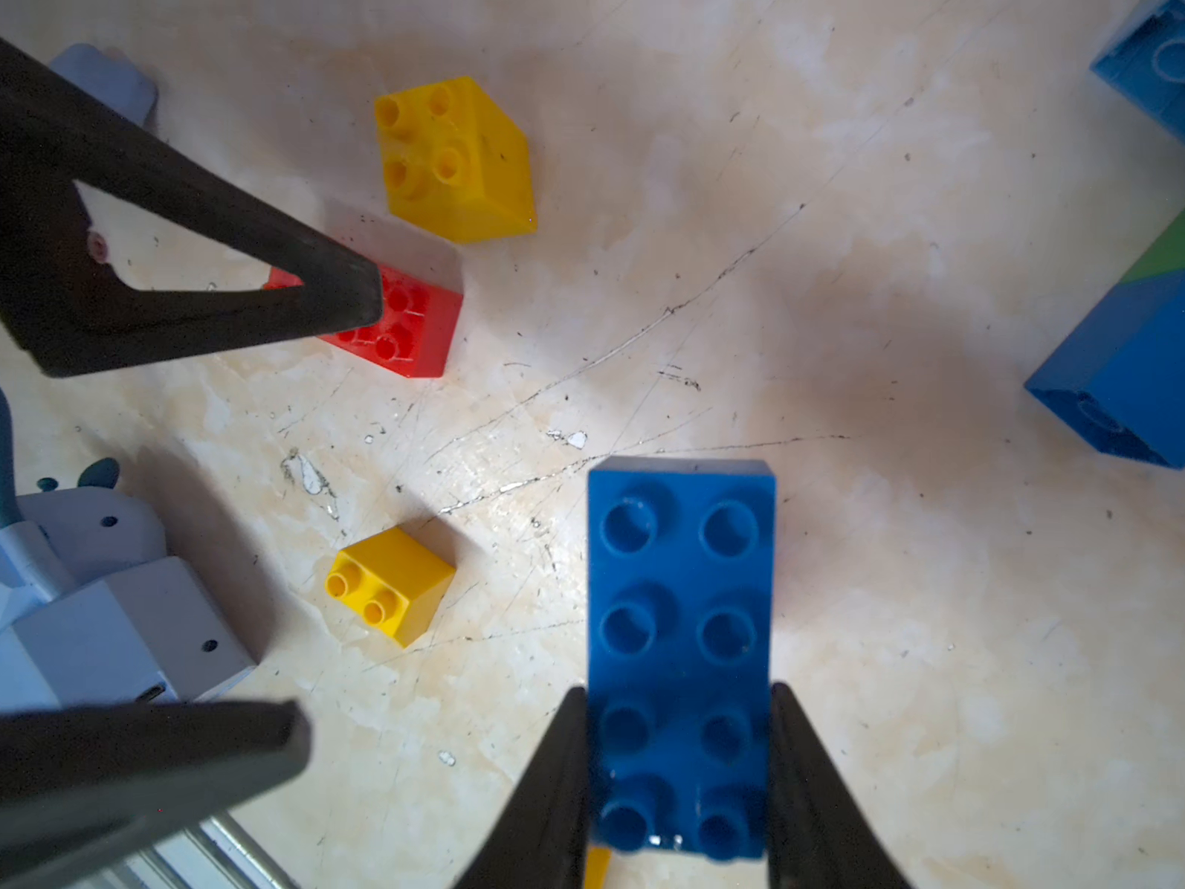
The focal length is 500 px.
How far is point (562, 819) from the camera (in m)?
0.069
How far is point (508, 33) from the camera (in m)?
0.178
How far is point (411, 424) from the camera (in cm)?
19.9
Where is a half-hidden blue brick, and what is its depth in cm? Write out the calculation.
Pixel: (679, 518)
Opposite edges: (589, 656), (768, 661)
Span in the image = sqrt((768 - 589)**2 + (661 - 656)**2) = 179 px
Real span ~ 3.0 cm
Depth = focal length * real span / span in the image = 500 * 3.0 / 179 = 8.4 cm
